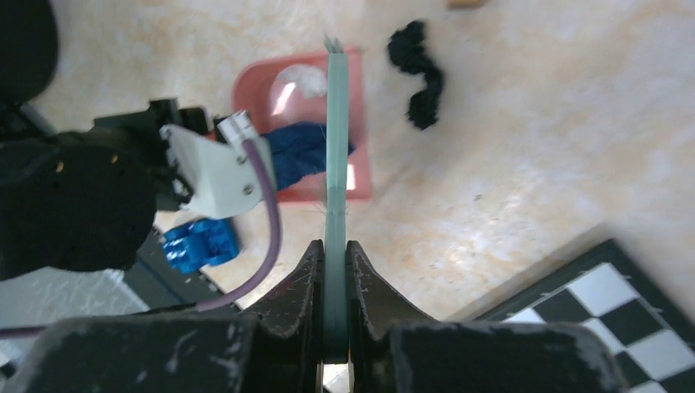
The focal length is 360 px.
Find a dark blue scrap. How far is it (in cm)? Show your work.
Position in the image: (297, 139)
Endpoints: (292, 124), (306, 174)
Size in pixels = sqrt((306 - 292)**2 + (174 - 124)**2) = 52 px
Actual size ~ 5.1 cm
Depth = focal length * actual size / size in pixels = 360 * 5.1 / 52 = 35.3 cm
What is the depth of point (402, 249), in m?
0.360
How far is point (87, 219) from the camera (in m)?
0.146
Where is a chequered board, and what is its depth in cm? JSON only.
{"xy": [599, 295], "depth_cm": 29.0}
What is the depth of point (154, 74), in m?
0.405
